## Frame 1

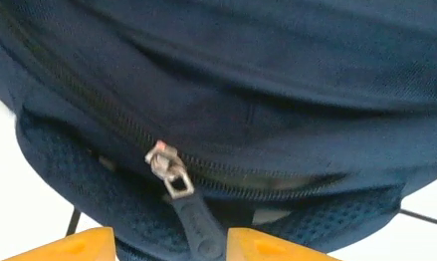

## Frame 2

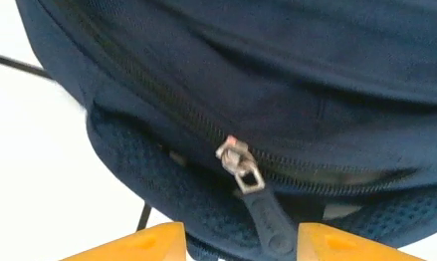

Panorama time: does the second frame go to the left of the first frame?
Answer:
yes
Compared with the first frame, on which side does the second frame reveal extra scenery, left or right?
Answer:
left
